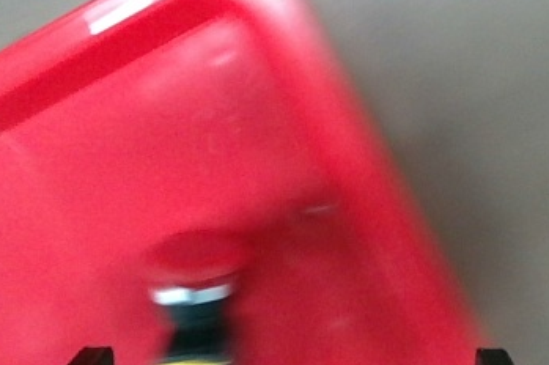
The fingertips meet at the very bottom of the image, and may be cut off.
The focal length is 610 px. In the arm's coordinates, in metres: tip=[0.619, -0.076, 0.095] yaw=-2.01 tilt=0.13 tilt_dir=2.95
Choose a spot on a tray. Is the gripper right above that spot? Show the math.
Tray: at (16, 203)
Spot straight below the gripper: (303, 229)
Gap right in the picture ≈ -0.118 m
Gap up in the picture ≈ 0.016 m
Picture right, in the arm's axes = (cos(yaw), sin(yaw)) = (cos(-2.01), sin(-2.01)) = (-0.425, -0.905)
Picture up, in the arm's axes = (-sin(yaw), cos(yaw)) = (0.905, -0.425)
Move = gap right × picture right + gap up × picture up = -0.118 × (-0.425, -0.905) + 0.016 × (0.905, -0.425) = (0.065, 0.100) m
New position = tip + move = (0.619, -0.076) + (0.065, 0.100) = (0.684, 0.024) m
Distance to move = √(0.065² + 0.100²) = 0.119 m
Lined up (within 0.02 m)? 0.119 ≥ 0.02, so no
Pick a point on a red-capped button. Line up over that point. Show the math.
Red-capped button: at (192, 331)
Spot straight below the gripper: (303, 229)
Gap right in the picture ≈ -0.046 m
Gap up in the picture ≈ -0.035 m
Picture right, in the arm's axes = (cos(yaw), sin(yaw)) = (cos(-2.01), sin(-2.01)) = (-0.425, -0.905)
Picture up, in the arm's axes = (-sin(yaw), cos(yaw)) = (0.905, -0.425)
Move = gap right × picture right + gap up × picture up = -0.046 × (-0.425, -0.905) + (-0.035) × (0.905, -0.425) = (-0.012, 0.057) m
New position = tip + move = (0.619, -0.076) + (-0.012, 0.057) = (0.607, -0.019) m
Distance to move = √((-0.012)² + 0.057²) = 0.058 m
Lined up before moving (within 0.02 m)? 0.058 ≥ 0.02, so no
